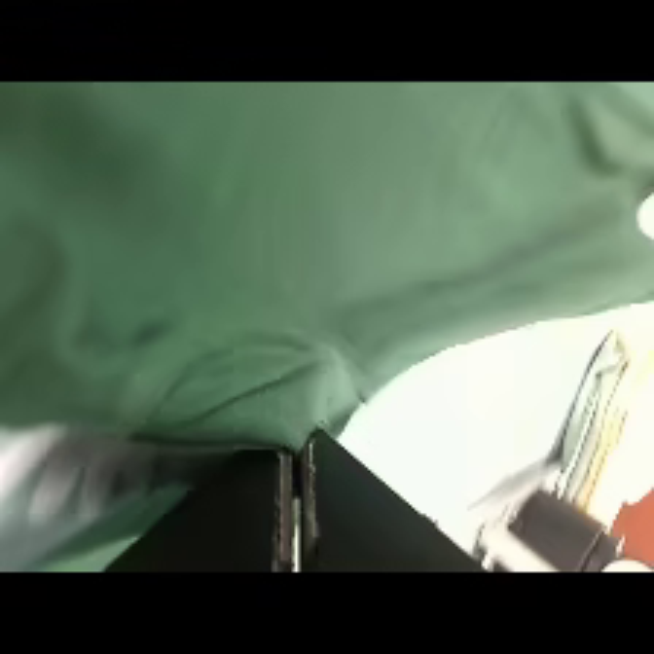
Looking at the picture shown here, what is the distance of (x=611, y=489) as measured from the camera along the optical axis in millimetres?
778

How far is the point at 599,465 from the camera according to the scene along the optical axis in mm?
762

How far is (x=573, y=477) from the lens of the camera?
0.770 meters

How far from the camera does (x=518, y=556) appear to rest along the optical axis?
652 millimetres

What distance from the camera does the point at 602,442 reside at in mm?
757

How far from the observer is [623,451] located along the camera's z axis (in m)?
0.770

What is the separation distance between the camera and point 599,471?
76.3 cm

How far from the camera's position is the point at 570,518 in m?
0.694
